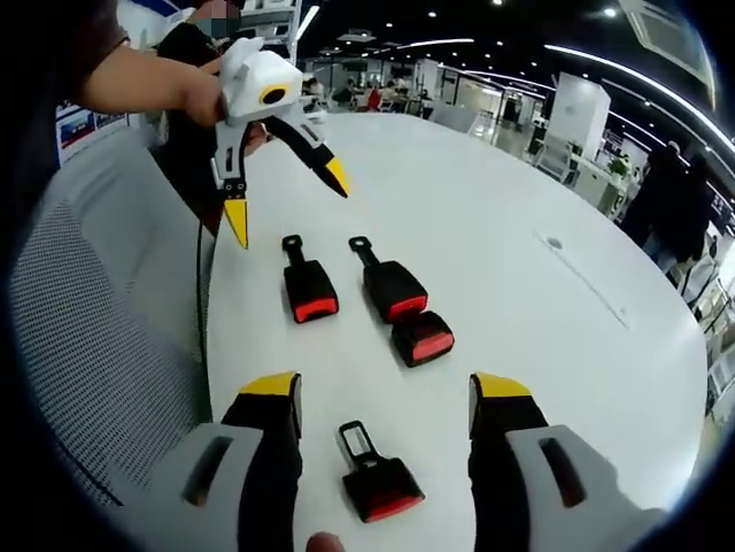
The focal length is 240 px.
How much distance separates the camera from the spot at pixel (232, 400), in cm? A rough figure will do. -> roughly 18 cm
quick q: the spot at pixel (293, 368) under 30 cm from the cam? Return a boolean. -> true
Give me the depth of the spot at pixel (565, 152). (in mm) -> roughly 2196 mm
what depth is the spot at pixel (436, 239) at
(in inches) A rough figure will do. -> roughly 15 in
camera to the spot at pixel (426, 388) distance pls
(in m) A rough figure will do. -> roughly 0.21 m
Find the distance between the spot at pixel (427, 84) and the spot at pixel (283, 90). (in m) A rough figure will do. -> roughly 6.16 m
